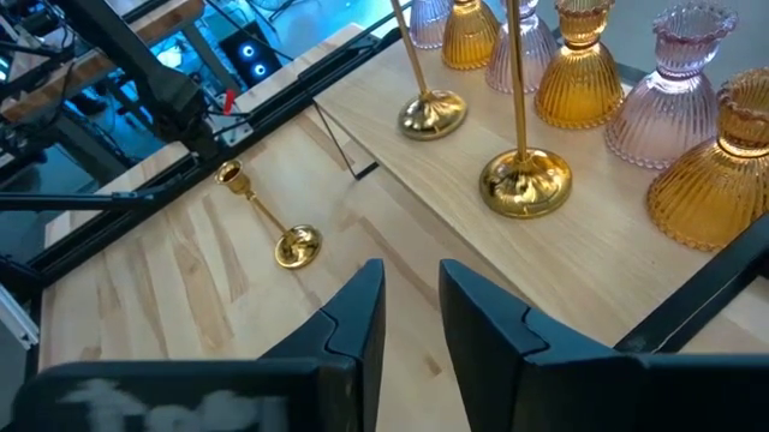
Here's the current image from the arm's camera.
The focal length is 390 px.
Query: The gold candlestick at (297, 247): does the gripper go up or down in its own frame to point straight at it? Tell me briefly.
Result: Go down.
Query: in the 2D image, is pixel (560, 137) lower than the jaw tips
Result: No.
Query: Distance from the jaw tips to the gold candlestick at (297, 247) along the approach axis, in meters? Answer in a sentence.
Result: In the gripper's forward direction, the gap from the tips to the gold candlestick at (297, 247) measures 0.371 meters.
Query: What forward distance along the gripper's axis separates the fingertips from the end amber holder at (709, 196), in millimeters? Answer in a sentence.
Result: Along the gripper's pointing direction, the end amber holder at (709, 196) lies ahead of the fingertips by 113 millimeters.
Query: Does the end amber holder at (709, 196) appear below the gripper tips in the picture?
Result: No.
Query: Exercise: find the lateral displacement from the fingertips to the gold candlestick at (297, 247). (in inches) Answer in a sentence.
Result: I need to move sideways to line up with the gold candlestick at (297, 247), and the move is 4.9 inches to the left.
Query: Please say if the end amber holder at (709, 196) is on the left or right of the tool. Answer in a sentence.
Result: To center on the end amber holder at (709, 196), the arm must translate right.
